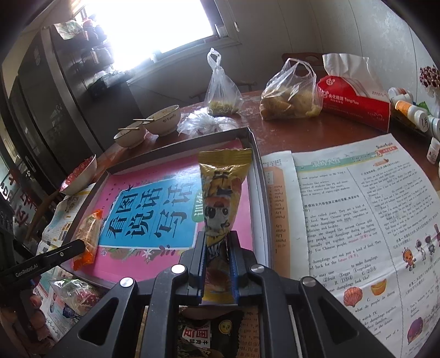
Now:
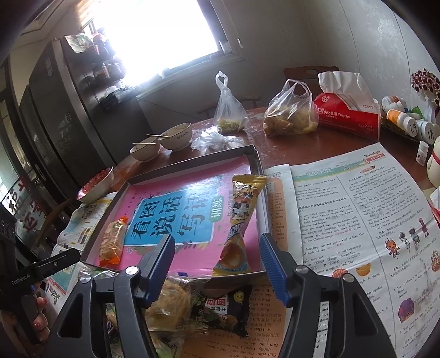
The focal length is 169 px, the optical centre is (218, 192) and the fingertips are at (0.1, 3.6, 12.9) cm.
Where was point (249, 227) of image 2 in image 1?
[243, 232]
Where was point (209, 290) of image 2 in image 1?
[193, 311]
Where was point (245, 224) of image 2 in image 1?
[229, 224]
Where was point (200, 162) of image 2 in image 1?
[186, 147]
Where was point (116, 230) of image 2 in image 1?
[89, 225]
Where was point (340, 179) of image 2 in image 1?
[352, 172]
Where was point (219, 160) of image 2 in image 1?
[208, 145]
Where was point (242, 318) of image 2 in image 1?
[230, 352]
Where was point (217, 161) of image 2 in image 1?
[205, 146]
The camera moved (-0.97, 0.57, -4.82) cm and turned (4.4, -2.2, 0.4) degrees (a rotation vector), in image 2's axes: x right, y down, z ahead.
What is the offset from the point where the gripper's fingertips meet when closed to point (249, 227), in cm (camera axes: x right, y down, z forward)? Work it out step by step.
Match in image 1: (243, 232)
Lens distortion: small
With the camera's turn undone = (243, 232) rotated by (-4.4, 2.2, -0.4) degrees = (251, 246)
Disparity in y = 246 − 227 = 19 px
Pixels from centre = 246 − 192 = 54 px
Depth = (focal length × move down − pixels from centre × move ahead) ÷ disparity = (169 × 0.57 − 54 × (-4.82)) ÷ 19 = (96.33 − (-260.28)) ÷ 19 = 356.61 ÷ 19 = 18.8 cm
Right of the camera ≈ 3.6 cm
Down from the camera ≈ 4.0 cm
From the fingertips = (right, down, depth) − fingertips = (3.6, 4.0, 18.8) − (0.1, 3.6, 12.9) = (3.5, 0.4, 5.9) cm
Between the fingers? no
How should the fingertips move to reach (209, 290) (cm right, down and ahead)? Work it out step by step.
Match in image 1: (193, 311)
Lens distortion: too large to triangulate
Depth by eye ≈ 14.6 cm
Right of the camera ≈ -0.8 cm
Down from the camera ≈ 9.6 cm
From the fingertips = (right, down, depth) − fingertips = (-0.8, 9.6, 14.6) − (0.1, 3.6, 12.9) = (-0.9, 6.0, 1.7) cm
Between the fingers? no
